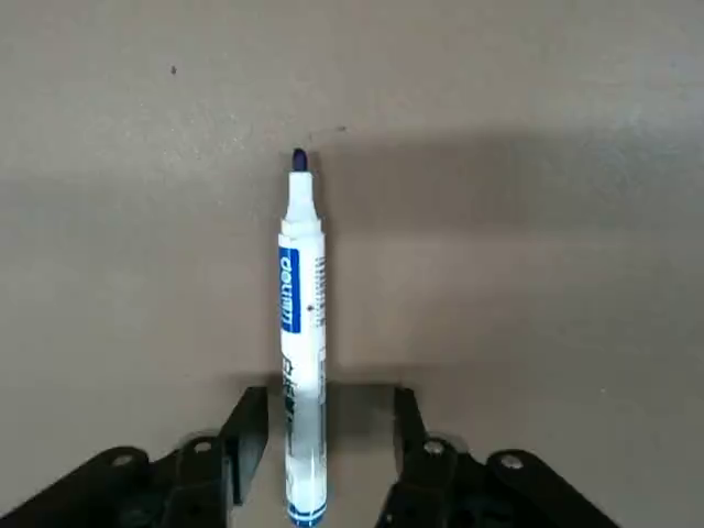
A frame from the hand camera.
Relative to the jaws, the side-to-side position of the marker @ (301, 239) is 7 mm left.
